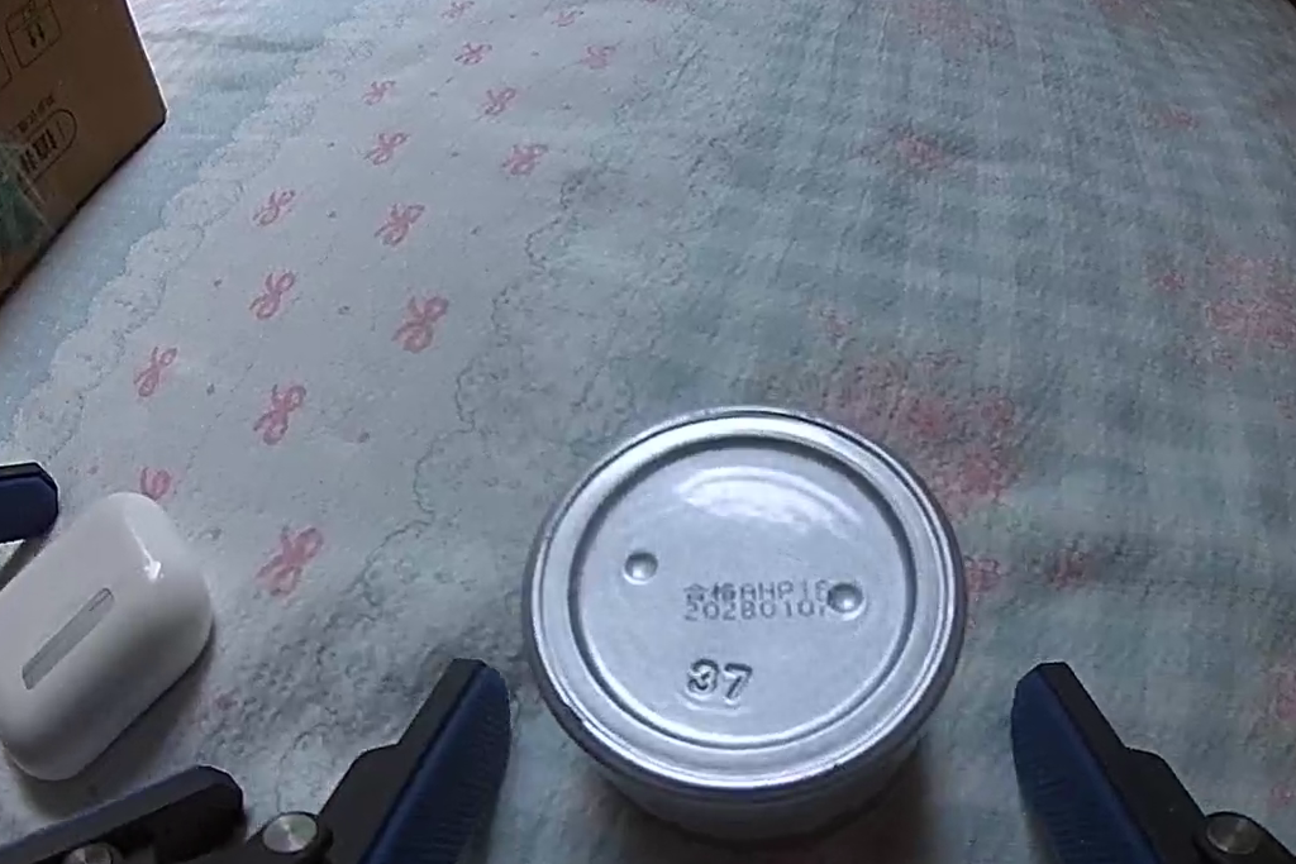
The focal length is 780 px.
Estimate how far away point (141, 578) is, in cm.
10.5
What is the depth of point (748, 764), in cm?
7.7
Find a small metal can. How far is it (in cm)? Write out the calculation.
Position in the image: (744, 625)
Opposite edges: (598, 463), (899, 765)
Span in pixels = sqrt((899 - 598)^2 + (765 - 463)^2) = 426 px
Actual span: about 5.1 cm
Distance = focal length * actual span / span in pixels = 780 * 5.1 / 426 = 9.3 cm
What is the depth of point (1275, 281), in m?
0.173
